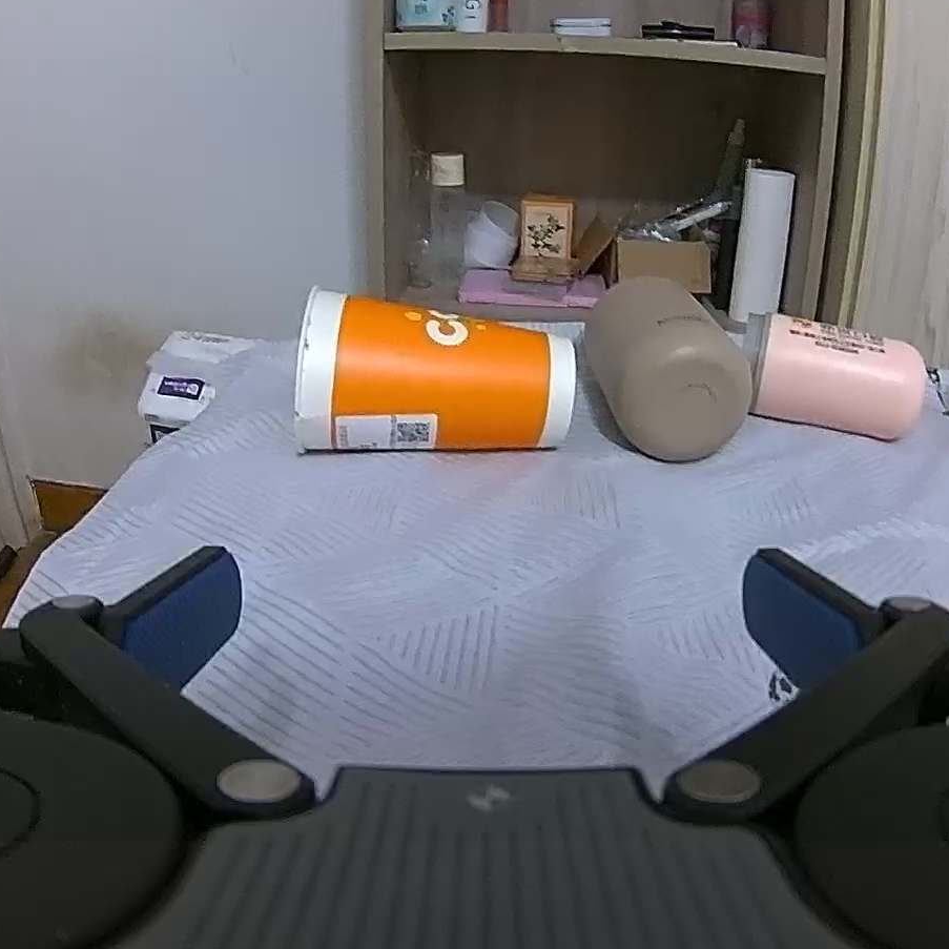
I'd like to know the width of the orange paper cup. 7.0 centimetres.
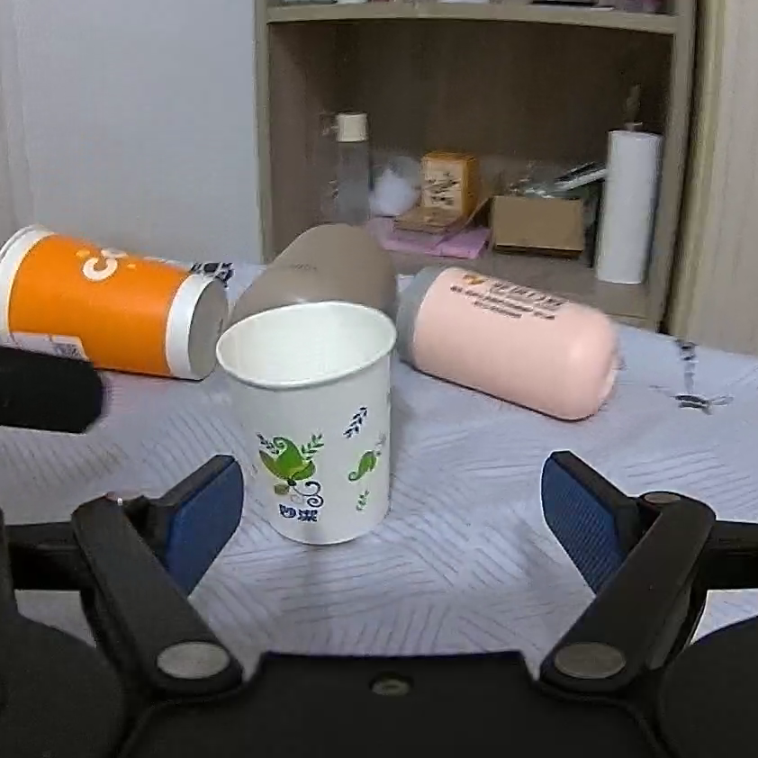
I'd like to know the width of the pink bottle. 6.0 centimetres.
